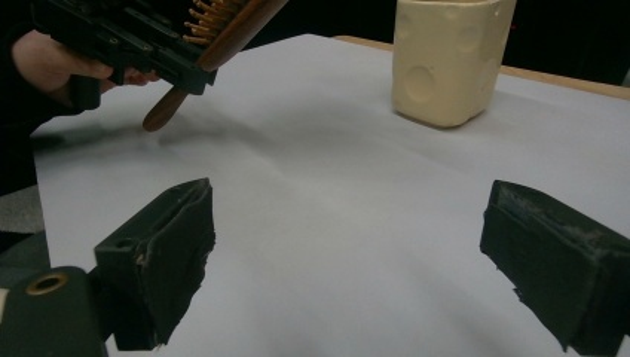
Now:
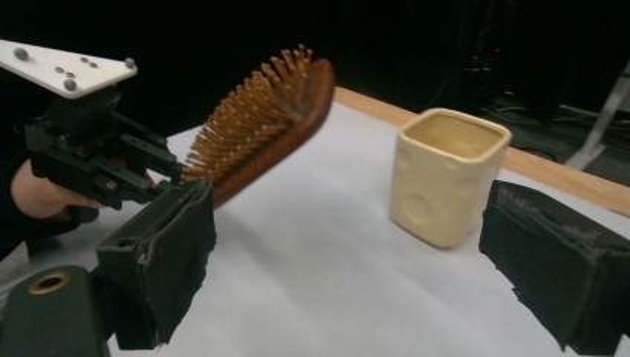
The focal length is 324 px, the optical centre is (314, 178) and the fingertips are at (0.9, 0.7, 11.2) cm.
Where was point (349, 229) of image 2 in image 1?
[350, 121]
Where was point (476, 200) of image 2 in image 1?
[482, 60]
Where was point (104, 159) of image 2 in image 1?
[108, 21]
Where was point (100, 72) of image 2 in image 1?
out of view
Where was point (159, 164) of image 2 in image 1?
[163, 39]
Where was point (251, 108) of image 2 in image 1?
out of view
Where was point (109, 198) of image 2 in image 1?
[111, 56]
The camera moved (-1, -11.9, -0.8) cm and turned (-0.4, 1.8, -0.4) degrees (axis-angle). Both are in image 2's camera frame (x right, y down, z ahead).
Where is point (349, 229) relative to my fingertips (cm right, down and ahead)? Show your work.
Match in image 1: (350, 121)
Lens distortion: small
With the camera's turn undone = (350, 121) rotated by (0.4, -1.8, 0.4) degrees = (340, 119)
Disparity in y = 119 − 229 = -110 px
Pixels from centre = 119 − 178 = -59 px
Depth = (focal length × move down − pixels from centre × move ahead) / disparity = (324 × (-11.9) − (-59) × (-0.8)) / (-110) = (-3855.6 − 47.2) / (-110) = -3902.8 / (-110) = 35.5 cm
Right of the camera = (x − centre x) × depth / focal length = (349 − 314) × 35.5 / 324 = 3.8 cm
Down from the camera = (y − centre y) × depth / focal length = (229 − 178) × 35.5 / 324 = 5.6 cm
From the fingertips = (right, down, depth) − fingertips = (3.8, 5.6, 35.5) − (0.9, 0.7, 11.2) = (2.9, 4.9, 24.3) cm
Between the fingers? no
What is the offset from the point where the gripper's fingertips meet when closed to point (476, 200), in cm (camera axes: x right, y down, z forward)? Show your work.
Match in image 1: (482, 60)
Lens distortion: small
With the camera's turn undone = (482, 60) rotated by (0.4, -1.8, 0.4) degrees = (471, 60)
Disparity in y = 60 − 200 = -140 px
Pixels from centre = 60 − 178 = -118 px
Depth = (focal length × move down − pixels from centre × move ahead) / disparity = (324 × (-11.9) − (-118) × (-0.8)) / (-140) = (-3855.6 − 94.4) / (-140) = -3950 / (-140) = 28.2 cm
Right of the camera = (x − centre x) × depth / focal length = (476 − 314) × 28.2 / 324 = 14.1 cm
Down from the camera = (y − centre y) × depth / focal length = (200 − 178) × 28.2 / 324 = 1.9 cm
From the fingertips = (right, down, depth) − fingertips = (14.1, 1.9, 28.2) − (0.9, 0.7, 11.2) = (13.2, 1.2, 17.0) cm
Between the fingers? no
